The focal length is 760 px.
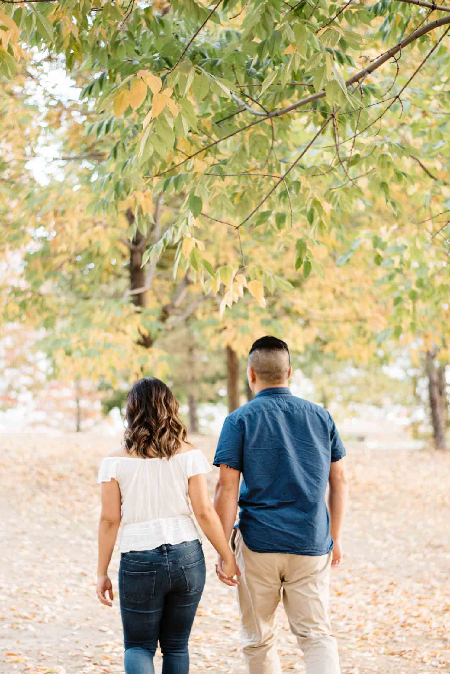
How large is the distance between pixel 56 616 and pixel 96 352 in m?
4.25

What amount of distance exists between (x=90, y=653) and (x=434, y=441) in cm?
1728

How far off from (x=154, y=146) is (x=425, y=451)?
58.5ft

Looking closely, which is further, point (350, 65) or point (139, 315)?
point (139, 315)

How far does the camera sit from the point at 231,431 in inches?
153

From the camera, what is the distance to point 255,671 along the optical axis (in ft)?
12.5

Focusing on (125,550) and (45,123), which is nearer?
(125,550)

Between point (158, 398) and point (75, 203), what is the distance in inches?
239

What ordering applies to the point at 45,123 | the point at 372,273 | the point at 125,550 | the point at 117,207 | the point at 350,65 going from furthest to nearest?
the point at 372,273 > the point at 45,123 > the point at 117,207 > the point at 350,65 > the point at 125,550

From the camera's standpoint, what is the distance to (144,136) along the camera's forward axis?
10.2ft

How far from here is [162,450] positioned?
12.1 feet

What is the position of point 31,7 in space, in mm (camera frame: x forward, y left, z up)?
(3706, 919, 1564)

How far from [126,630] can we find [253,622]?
25.9 inches

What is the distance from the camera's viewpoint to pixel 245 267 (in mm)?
4288

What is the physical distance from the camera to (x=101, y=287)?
1227cm

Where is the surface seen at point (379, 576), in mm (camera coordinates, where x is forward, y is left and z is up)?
(8792, -1814, -2813)

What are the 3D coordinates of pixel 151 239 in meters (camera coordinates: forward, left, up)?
(11.99, 1.15, 1.52)

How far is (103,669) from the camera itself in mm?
5304

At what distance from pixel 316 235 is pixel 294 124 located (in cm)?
362

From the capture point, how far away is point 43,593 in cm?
745

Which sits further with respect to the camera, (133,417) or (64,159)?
(64,159)

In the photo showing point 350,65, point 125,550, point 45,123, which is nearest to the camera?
point 125,550

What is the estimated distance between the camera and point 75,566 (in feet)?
28.3
